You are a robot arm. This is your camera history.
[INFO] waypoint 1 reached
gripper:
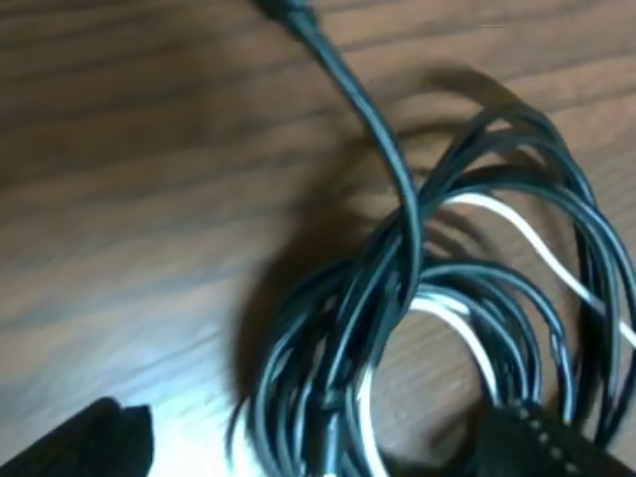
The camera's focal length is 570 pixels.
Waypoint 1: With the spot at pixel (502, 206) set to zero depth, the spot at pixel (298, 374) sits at -32 mm.
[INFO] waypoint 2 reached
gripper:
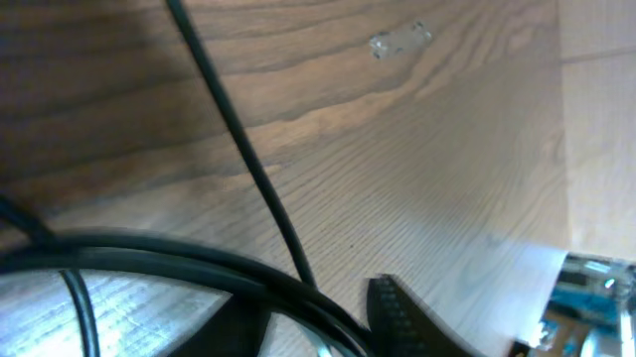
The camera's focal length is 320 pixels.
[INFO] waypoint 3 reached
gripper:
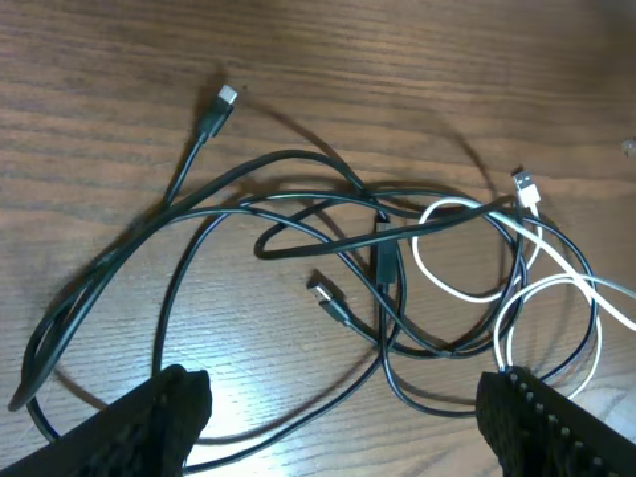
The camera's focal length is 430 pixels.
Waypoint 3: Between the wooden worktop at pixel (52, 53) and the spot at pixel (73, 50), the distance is 9 mm.
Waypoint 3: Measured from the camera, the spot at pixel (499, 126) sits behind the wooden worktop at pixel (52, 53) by 89 mm.
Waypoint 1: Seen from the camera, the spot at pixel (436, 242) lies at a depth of 185 mm.
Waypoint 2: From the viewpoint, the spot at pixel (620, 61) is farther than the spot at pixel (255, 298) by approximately 447 mm.
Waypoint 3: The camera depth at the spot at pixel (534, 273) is 332 mm.
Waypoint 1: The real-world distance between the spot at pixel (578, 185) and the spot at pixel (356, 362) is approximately 101 mm.
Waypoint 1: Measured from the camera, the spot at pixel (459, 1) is 181 mm away.
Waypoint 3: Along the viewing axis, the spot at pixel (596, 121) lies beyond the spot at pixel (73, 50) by 118 mm.
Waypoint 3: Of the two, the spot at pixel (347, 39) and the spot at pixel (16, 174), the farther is the spot at pixel (347, 39).
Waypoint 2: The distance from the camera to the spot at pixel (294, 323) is 177 mm.
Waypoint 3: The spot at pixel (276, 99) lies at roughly 255 mm from the camera.
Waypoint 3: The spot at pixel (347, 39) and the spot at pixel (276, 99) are 61 mm apart.
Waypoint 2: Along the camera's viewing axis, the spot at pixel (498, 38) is 367 mm out.
